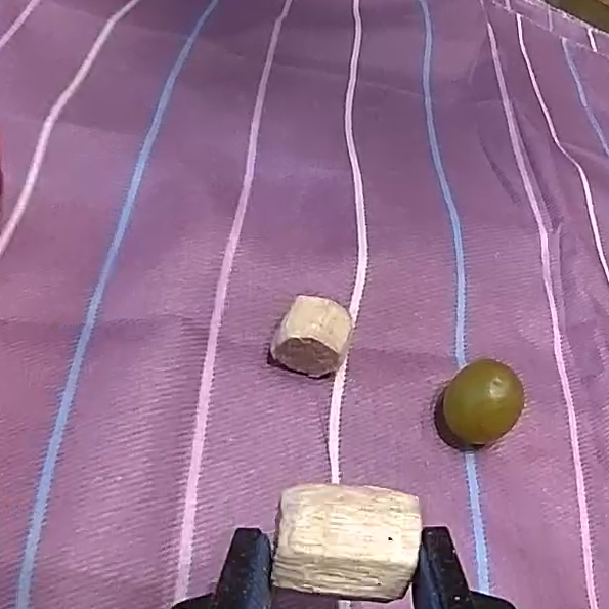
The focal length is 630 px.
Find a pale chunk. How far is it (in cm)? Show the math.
Pixel: (345, 541)
Opposite edges: (275, 536), (419, 548)
Apparent span = √((419 − 275)² + (548 − 536)²) = 144 px
Real span ≈ 2.6 cm
Depth = focal length × real span ÷ apparent span = 630 × 2.6 ÷ 144 = 11.4 cm
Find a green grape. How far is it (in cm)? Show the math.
Pixel: (480, 401)
Opposite edges: (452, 433), (513, 372)
Apparent span = √((513 − 452)² + (433 − 372)²) = 86 px
Real span ≈ 2.8 cm
Depth = focal length × real span ÷ apparent span = 630 × 2.8 ÷ 86 = 20.5 cm
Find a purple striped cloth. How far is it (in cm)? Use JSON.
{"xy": [163, 125], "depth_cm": 24.0}
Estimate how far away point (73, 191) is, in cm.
20.9
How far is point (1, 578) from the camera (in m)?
0.14
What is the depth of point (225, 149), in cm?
24.3
